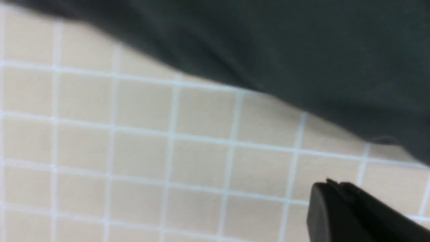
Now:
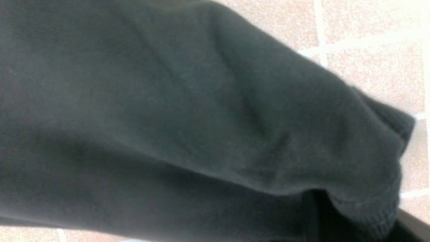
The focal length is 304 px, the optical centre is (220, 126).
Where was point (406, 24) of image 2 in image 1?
out of view
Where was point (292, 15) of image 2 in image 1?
out of view
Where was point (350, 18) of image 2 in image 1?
out of view
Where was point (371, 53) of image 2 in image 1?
out of view
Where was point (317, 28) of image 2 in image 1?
out of view
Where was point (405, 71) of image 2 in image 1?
out of view
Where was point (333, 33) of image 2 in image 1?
out of view
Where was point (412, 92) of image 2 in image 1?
out of view
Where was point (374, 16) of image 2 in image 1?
out of view
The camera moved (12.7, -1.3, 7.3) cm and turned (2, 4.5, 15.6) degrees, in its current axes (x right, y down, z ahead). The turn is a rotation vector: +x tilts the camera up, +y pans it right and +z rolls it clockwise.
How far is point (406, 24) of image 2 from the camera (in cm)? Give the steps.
In image 1: out of view, so can't triangulate
Depth ~ 13.7 cm
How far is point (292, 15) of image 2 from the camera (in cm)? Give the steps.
In image 1: out of view, so can't triangulate
Depth ~ 13.6 cm
